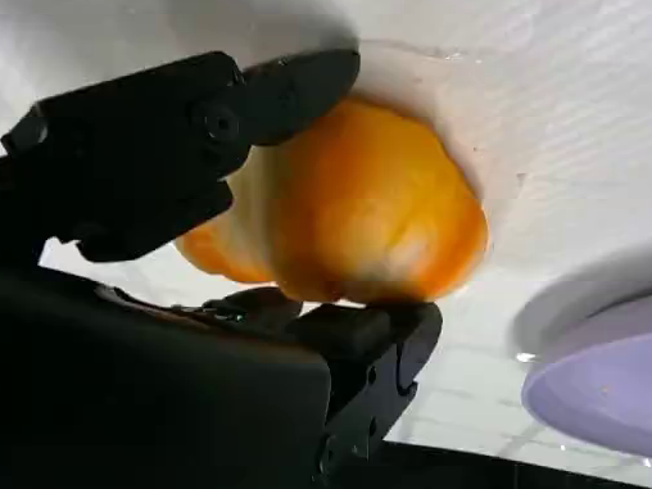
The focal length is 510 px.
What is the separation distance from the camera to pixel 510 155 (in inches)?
5.76

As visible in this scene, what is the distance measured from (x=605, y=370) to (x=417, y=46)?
194 mm

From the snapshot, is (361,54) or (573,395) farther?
(573,395)

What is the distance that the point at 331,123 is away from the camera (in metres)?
0.115

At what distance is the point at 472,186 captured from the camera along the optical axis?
0.161 m

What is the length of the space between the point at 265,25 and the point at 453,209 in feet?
0.227

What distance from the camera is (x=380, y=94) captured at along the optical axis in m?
0.138

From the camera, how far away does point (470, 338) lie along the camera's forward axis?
10.27 inches

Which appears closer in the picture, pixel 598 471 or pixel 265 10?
pixel 265 10

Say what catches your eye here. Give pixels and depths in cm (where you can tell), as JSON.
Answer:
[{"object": "bread", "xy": [366, 208]}, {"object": "plate", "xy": [650, 381], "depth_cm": 24.3}]

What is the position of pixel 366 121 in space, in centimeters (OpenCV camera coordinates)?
(0.9, -2.9, 11.7)

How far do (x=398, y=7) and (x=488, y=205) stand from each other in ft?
0.249

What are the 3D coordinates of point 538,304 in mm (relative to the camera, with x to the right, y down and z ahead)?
(92, 26, 216)

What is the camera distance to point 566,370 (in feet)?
0.763

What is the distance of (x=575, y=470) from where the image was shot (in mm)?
456

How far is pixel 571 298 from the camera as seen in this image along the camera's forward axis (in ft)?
0.669

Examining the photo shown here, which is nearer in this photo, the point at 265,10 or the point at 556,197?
the point at 265,10

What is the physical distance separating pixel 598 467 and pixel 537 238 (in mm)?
367
